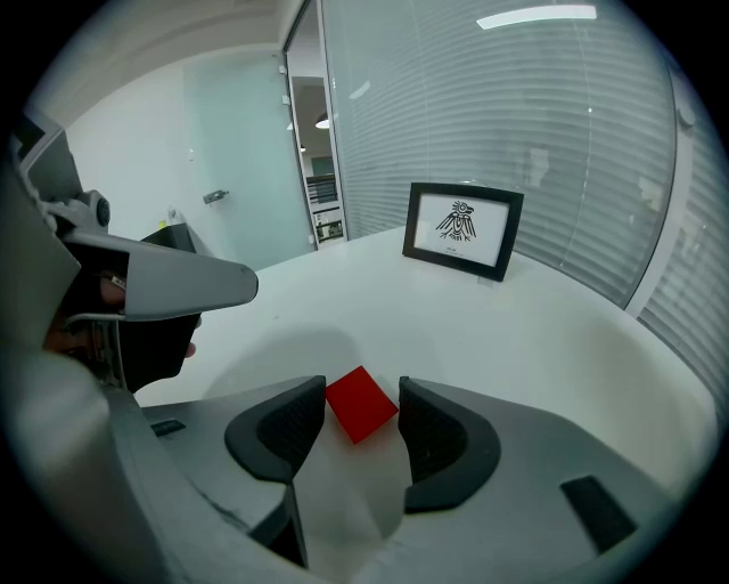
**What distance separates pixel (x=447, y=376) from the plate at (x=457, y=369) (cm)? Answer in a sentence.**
No plate in view, so I can't say.

